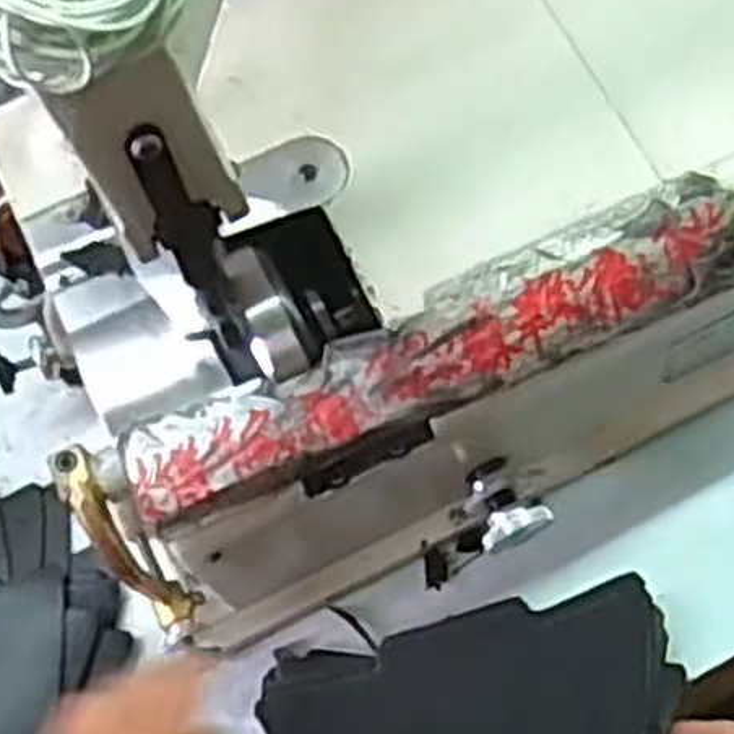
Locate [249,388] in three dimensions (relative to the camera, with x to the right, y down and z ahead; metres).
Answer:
(-0.047, 0.009, 0.468)

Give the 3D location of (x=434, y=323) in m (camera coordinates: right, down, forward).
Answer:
(0.028, -0.017, 0.465)

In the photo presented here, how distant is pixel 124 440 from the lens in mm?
465

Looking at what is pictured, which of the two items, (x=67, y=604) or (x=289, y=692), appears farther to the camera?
(x=67, y=604)

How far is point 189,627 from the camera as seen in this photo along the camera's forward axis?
1.773 feet

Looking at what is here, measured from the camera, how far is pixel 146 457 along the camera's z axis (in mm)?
464

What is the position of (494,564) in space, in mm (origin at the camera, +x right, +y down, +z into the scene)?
(64, 100, 567)

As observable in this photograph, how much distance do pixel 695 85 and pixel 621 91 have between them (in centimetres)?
3.3

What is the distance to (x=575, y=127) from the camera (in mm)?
494

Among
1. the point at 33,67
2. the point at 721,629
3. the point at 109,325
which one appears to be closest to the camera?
the point at 33,67

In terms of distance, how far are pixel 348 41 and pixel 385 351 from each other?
0.15 metres

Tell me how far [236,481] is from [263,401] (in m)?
0.03

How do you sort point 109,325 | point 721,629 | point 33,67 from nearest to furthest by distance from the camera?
point 33,67
point 109,325
point 721,629

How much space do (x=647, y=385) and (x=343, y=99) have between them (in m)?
0.20

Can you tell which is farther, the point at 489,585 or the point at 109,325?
the point at 489,585

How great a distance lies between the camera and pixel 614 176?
482 millimetres

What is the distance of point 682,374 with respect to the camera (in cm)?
54.9

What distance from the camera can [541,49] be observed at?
51.1 cm

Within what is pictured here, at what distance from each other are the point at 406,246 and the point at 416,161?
0.136 feet

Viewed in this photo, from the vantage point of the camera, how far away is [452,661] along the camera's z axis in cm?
52.5

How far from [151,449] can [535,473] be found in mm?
195

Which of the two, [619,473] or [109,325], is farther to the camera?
[619,473]

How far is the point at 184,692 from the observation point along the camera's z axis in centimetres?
44.2
